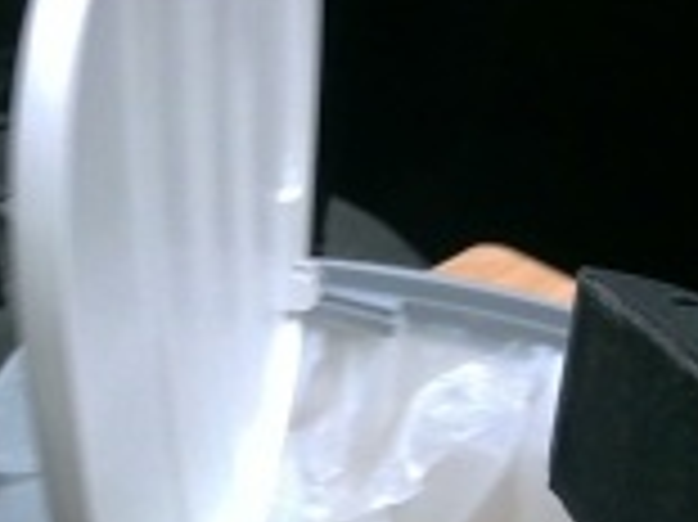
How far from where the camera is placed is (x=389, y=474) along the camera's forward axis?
28.3cm

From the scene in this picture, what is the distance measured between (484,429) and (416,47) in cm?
139.2

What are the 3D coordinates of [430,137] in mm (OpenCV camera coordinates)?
(123, -196, 1657)

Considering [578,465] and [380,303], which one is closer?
[578,465]

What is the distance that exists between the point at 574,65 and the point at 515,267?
645 millimetres

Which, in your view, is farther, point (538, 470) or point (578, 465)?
point (538, 470)

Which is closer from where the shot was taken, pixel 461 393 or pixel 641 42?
pixel 461 393

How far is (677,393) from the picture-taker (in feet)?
0.30

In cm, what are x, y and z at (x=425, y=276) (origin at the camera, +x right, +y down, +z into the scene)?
(2.1, 0.5, 28.8)

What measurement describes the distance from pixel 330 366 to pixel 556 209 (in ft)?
4.12

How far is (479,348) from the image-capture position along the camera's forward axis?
0.29 m

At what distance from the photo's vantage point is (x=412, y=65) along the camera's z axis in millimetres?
1640

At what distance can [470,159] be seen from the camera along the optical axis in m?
1.60

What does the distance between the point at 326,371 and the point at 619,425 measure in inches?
7.32

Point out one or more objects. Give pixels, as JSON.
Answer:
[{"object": "lid", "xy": [168, 231]}]

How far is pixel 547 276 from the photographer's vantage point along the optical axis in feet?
2.75

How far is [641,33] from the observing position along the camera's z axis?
52.01 inches

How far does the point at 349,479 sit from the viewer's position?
282 mm
